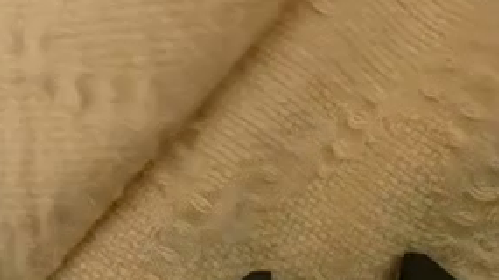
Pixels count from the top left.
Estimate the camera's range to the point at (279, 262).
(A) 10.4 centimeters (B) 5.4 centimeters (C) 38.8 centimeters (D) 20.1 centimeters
(A)
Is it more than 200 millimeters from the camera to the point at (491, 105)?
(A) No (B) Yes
(A)
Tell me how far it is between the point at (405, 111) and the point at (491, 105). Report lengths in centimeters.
1.5 centimeters.
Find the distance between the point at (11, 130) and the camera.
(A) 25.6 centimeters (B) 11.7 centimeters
(B)
